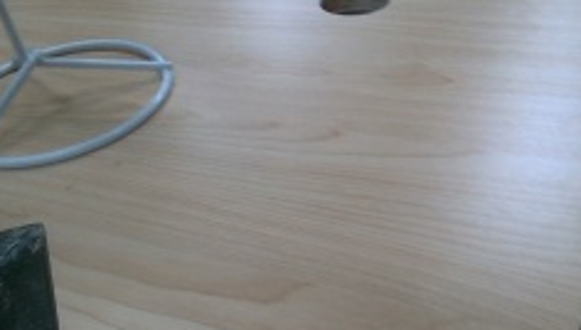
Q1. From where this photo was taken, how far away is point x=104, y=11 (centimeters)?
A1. approximately 42.1cm

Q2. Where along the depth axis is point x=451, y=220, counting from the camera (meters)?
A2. approximately 0.217m

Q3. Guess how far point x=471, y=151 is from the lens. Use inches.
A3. approximately 9.9in

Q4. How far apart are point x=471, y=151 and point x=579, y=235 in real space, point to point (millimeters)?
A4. approximately 62mm

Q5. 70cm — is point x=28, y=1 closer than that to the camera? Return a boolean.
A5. true

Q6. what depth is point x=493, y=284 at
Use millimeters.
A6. approximately 190mm

